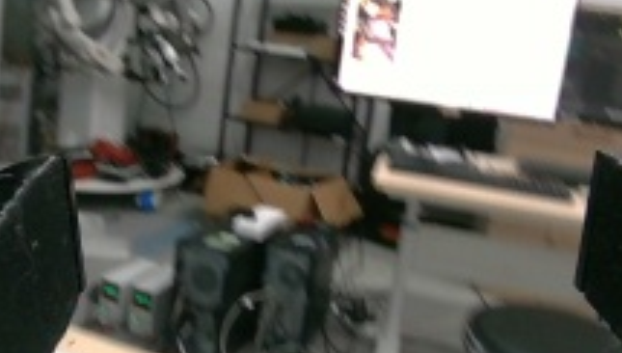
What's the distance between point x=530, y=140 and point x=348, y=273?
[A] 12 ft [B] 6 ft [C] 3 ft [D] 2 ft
C
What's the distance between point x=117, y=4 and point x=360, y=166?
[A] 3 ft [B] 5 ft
B
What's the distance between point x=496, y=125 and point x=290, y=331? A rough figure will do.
4 ft
